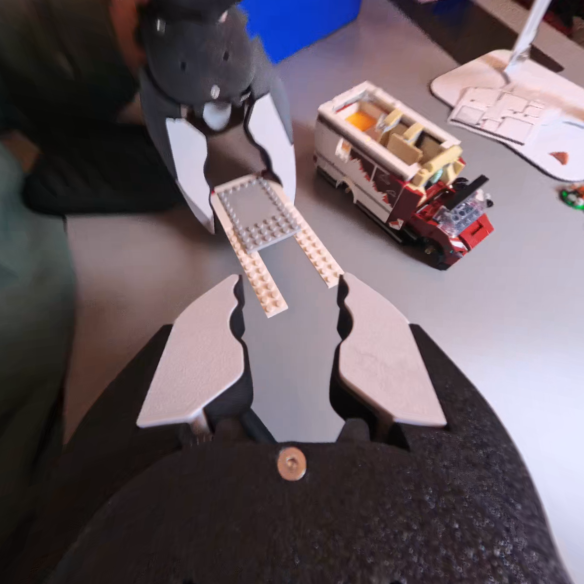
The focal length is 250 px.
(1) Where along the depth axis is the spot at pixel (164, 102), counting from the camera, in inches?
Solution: Its depth is about 6.9 in.
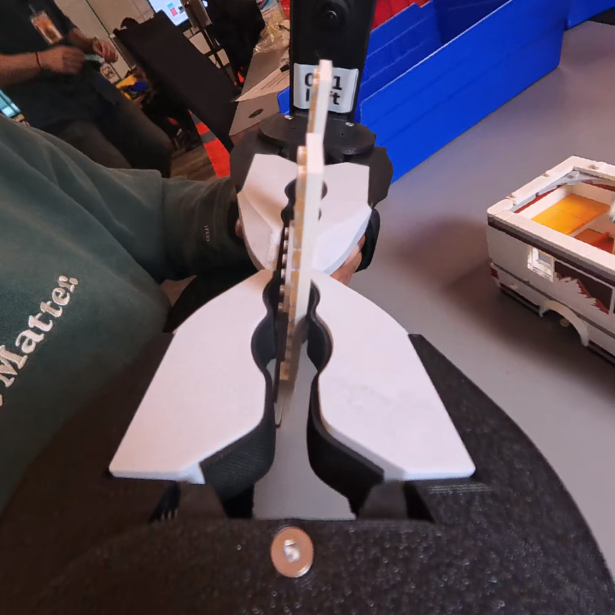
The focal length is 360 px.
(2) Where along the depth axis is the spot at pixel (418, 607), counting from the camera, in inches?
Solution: Its depth is about 1.8 in.
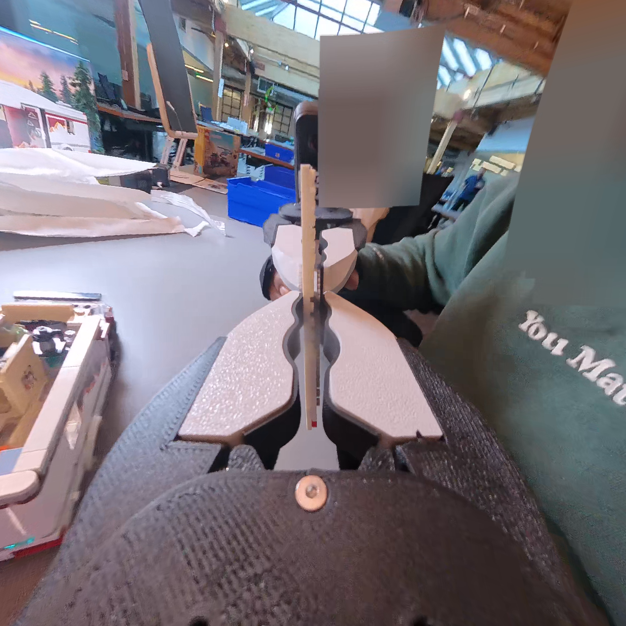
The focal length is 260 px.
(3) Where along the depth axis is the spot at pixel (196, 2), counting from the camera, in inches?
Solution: Its depth is about 190.0 in.
